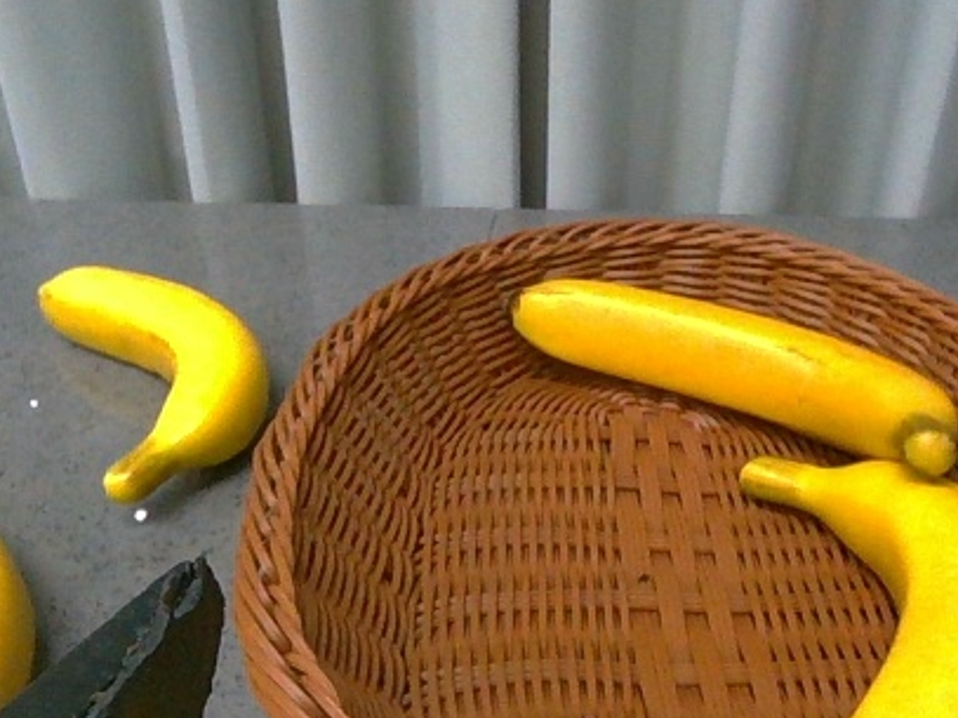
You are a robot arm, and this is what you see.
Question: If you stood in front of the camera looking at it, would the long banana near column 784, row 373 be on your right?
[A] no [B] yes
Answer: A

Question: Would a small rightward shift of the gripper, as seen by the wrist camera, take it away from or toward the long banana?
[A] away from [B] toward
Answer: B

